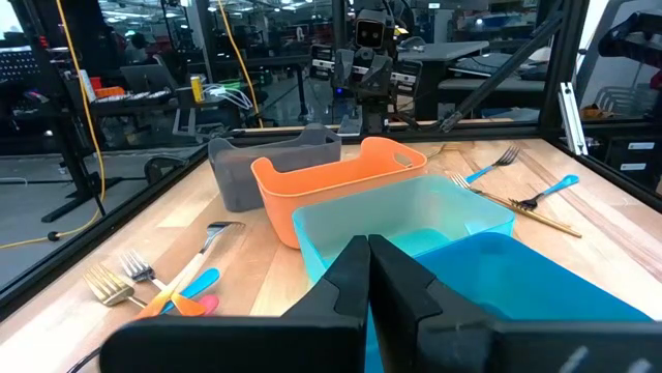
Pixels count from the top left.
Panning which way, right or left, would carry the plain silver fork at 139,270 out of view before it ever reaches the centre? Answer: Right
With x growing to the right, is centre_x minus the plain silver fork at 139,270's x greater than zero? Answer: Yes
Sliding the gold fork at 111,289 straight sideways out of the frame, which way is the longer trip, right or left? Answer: Right
